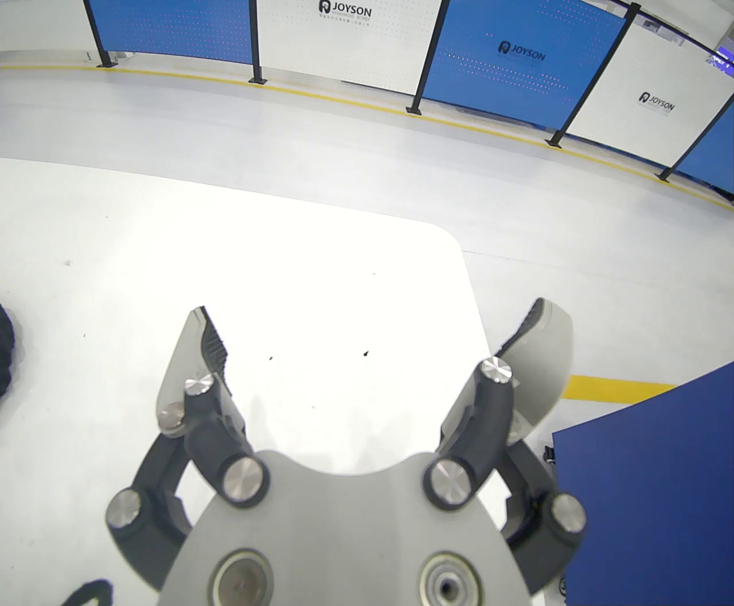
Measured in 3D, the distance from the surface at (x=551, y=107) to the surface at (x=514, y=112) is 0.3 m.
As far as I can tell, the surface at (x=551, y=107) is 2.3 m from the camera.
The range from the camera to the surface at (x=446, y=317) is 0.3 m.
